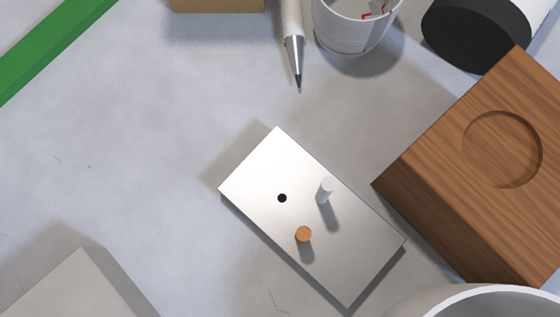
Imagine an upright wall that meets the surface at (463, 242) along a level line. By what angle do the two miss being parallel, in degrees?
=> 0
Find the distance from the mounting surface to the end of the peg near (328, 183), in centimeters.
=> 4.7
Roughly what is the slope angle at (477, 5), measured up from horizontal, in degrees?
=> 15
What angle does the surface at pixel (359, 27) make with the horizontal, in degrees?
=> 90
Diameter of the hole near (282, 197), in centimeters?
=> 0.5
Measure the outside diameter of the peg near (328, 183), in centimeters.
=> 0.7
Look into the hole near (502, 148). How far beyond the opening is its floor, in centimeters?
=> 0.4
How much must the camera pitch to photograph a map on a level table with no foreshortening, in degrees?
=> 12
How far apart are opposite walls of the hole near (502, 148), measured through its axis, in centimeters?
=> 3.5
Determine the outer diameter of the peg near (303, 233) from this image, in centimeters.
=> 0.8
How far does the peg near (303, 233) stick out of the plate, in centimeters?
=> 3.0
